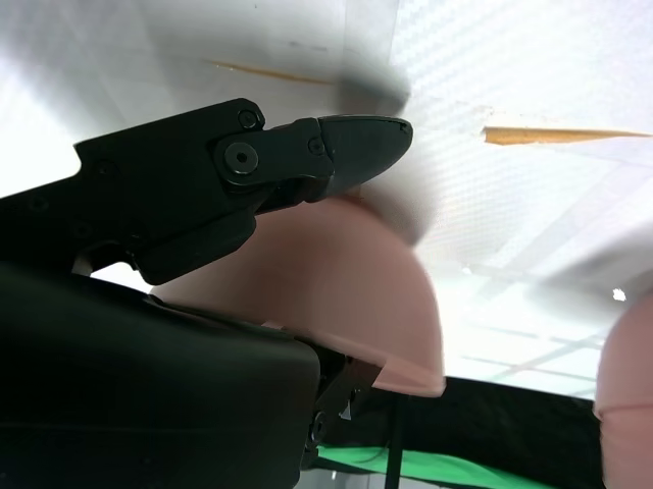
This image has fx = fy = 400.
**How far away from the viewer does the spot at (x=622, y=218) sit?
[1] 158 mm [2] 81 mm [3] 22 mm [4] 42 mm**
1

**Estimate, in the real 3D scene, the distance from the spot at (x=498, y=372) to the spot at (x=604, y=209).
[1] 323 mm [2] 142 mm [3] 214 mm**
1

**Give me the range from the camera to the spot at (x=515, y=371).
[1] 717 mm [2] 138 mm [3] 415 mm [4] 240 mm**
3

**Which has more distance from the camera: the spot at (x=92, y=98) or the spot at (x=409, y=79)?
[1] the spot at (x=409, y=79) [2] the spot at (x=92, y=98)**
2

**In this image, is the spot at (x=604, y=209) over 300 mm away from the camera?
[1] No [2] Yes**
1

